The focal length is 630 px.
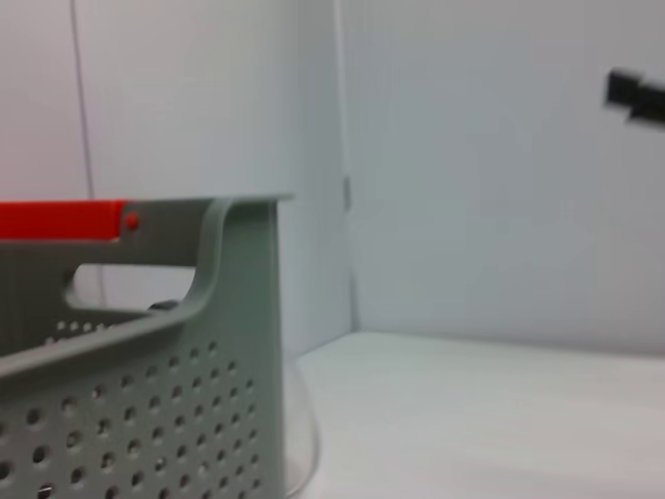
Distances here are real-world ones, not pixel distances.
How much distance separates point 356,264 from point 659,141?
14.50 inches

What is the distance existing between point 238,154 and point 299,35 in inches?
7.24

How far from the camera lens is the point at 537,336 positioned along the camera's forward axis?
73.3cm

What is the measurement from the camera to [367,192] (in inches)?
31.65

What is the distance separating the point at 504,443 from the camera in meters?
0.468

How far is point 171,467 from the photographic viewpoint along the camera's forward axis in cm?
20.9

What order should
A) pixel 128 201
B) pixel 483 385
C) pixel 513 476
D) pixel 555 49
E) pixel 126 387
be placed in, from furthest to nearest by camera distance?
pixel 555 49
pixel 483 385
pixel 513 476
pixel 128 201
pixel 126 387

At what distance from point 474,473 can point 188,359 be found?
276mm

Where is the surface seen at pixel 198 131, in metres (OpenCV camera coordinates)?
(-0.116, -0.112, 0.583)

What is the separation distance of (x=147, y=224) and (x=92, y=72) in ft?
0.659

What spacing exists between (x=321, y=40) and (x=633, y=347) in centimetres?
49.8

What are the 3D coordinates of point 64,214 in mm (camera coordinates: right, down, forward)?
(-152, -23, 372)

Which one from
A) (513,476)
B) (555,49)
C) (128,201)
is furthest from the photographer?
(555,49)

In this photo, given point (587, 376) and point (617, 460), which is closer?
point (617, 460)

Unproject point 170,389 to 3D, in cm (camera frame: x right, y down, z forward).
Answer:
(-5.1, 4.4, 20.8)

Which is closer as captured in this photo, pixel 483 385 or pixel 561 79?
pixel 483 385

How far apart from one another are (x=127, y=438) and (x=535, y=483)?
11.89 inches

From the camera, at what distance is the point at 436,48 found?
0.745 meters

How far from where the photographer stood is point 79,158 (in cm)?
47.2

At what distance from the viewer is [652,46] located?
65.2 centimetres

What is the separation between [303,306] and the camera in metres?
0.734

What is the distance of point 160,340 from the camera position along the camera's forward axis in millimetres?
203

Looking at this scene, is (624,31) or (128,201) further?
(624,31)
